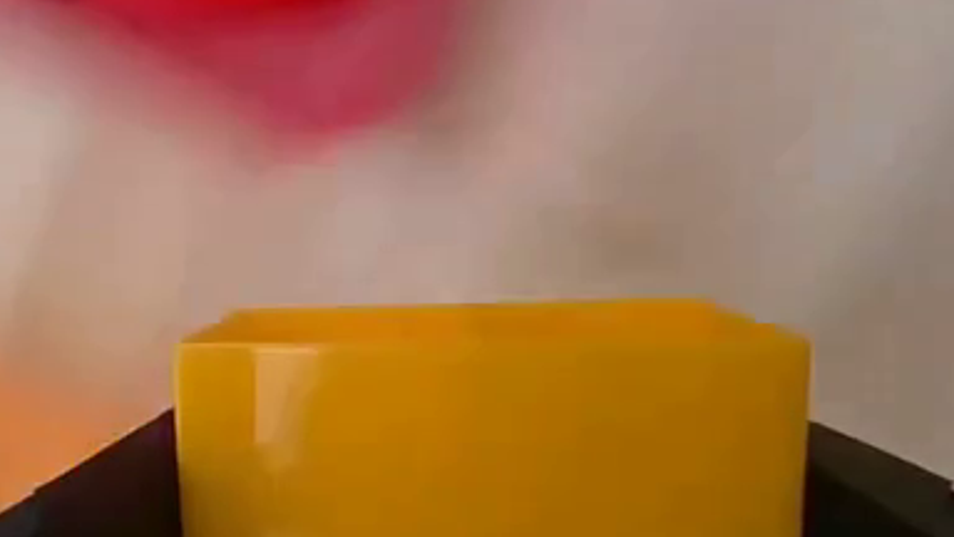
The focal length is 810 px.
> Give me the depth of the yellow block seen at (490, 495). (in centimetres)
about 7.4 centimetres
